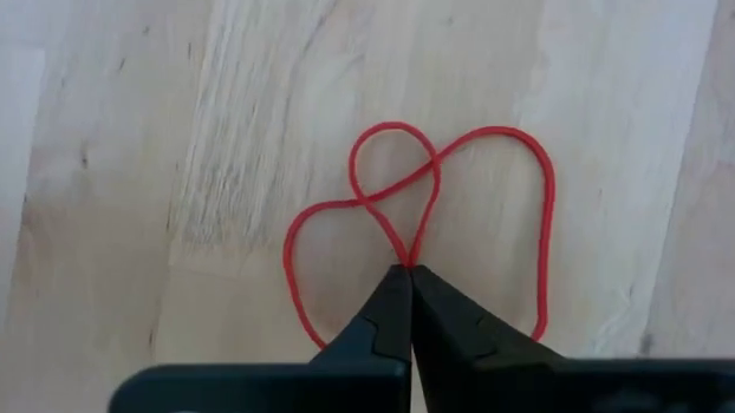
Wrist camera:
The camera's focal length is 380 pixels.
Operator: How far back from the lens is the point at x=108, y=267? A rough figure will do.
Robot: 11 centimeters
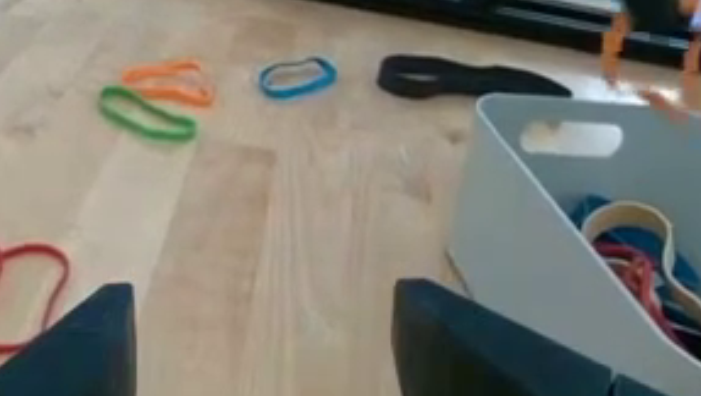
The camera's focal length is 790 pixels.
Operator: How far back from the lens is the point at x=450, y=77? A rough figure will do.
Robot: 61 centimeters
